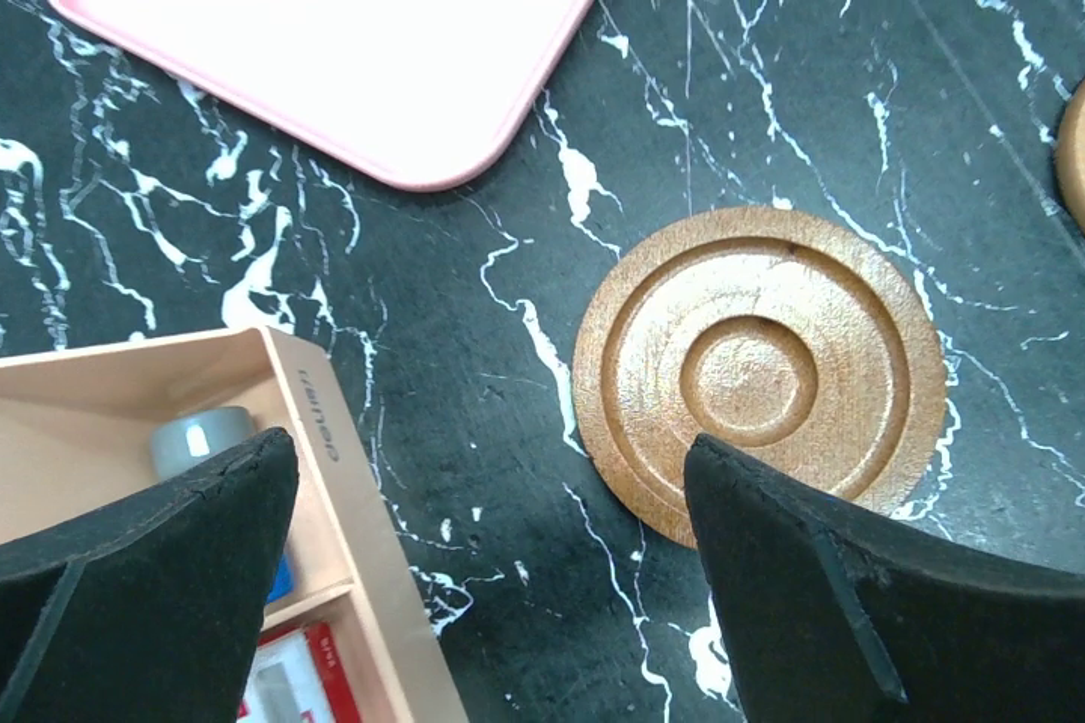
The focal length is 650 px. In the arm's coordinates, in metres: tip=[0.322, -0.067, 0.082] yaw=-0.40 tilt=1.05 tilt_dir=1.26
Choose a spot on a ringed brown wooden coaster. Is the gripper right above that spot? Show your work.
Ringed brown wooden coaster: pixel (757, 338)
Going straight down, the gripper lands at: (523, 454)
Offset right in the image ≈ 0.075 m
Offset up in the image ≈ 0.035 m
Image right, in the arm's axes = (cos(yaw), sin(yaw)) = (cos(-0.40), sin(-0.40)) = (0.921, -0.389)
Image up, in the arm's axes = (-sin(yaw), cos(yaw)) = (0.389, 0.921)
Move = offset right × image right + offset up × image up = 0.075 × (0.921, -0.389) + 0.035 × (0.389, 0.921) = (0.083, 0.003) m
Target = tip + move = (0.322, -0.067) + (0.083, 0.003) = (0.405, -0.064) m
Distance to move = √(0.083² + 0.003²) = 0.083 m
Lined up (within 0.02 m)? 0.083 ≥ 0.02, so no
